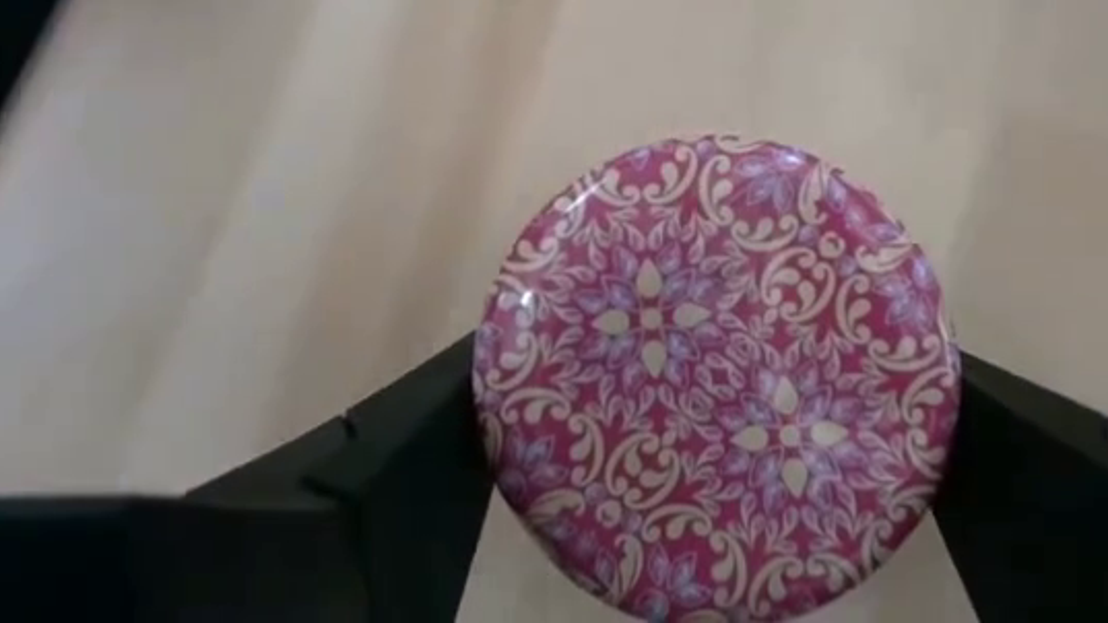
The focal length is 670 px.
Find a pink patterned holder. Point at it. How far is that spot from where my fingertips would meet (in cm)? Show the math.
Where the fingertips would meet: pixel (711, 367), depth ≈ 10.9 cm
Pink patterned holder: pixel (719, 357), depth ≈ 7.8 cm
Forward = object depth - fingertip depth = 7.8 - 10.9 = -3.1 cm
Right of the fingertips ≈ -0.2 cm
Down from the fingertips ≈ -0.6 cm
Distance = √(forward² + right² + down²) = √((-3.1)² + (-0.2)² + (-0.6)²) = 3.2 cm
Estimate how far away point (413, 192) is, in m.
0.131
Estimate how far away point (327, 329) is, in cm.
12.7
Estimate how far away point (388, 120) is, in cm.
13.3
